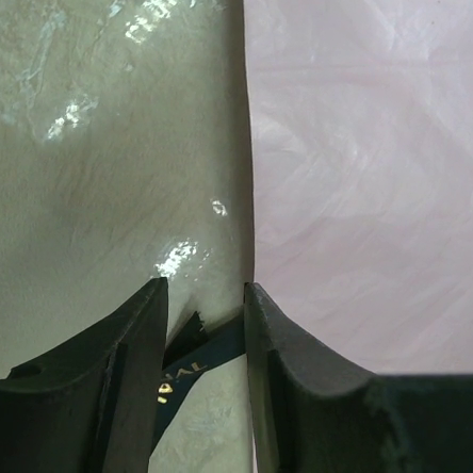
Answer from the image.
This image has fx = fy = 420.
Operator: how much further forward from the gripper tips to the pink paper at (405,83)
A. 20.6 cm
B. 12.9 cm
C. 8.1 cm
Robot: C.
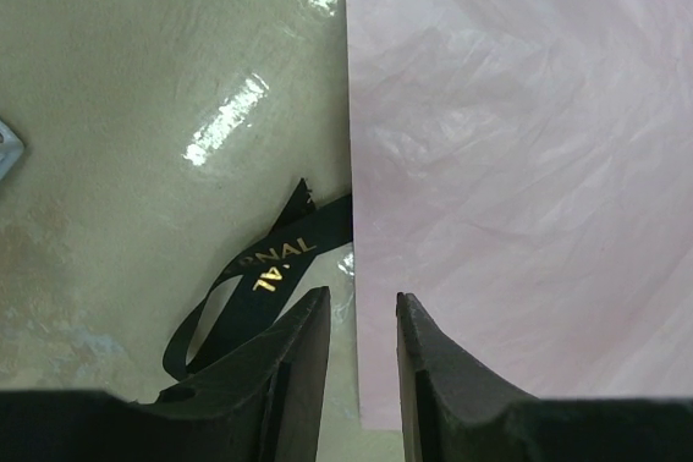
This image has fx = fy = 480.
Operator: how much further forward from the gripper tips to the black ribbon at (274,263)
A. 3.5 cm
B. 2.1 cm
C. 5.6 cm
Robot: C.
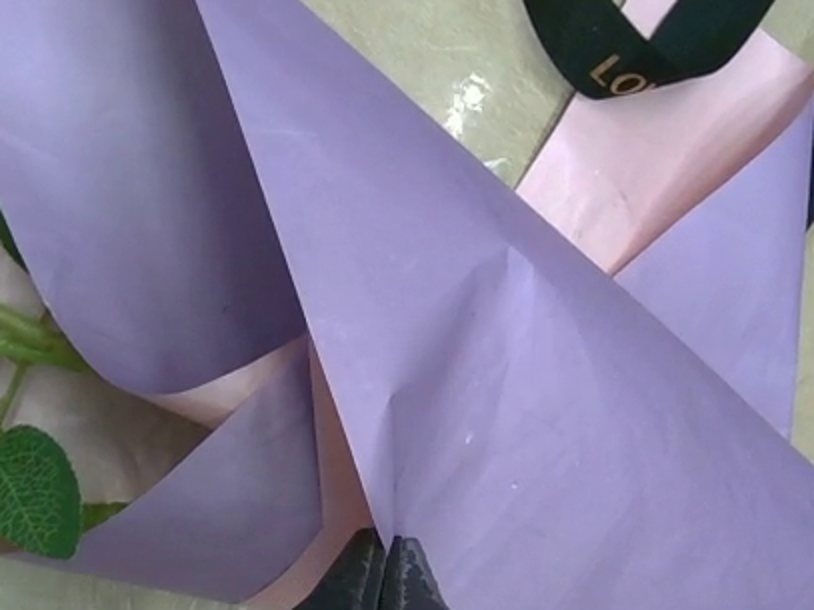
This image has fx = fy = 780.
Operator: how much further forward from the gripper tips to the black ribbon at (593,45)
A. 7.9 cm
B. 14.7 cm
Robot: B.
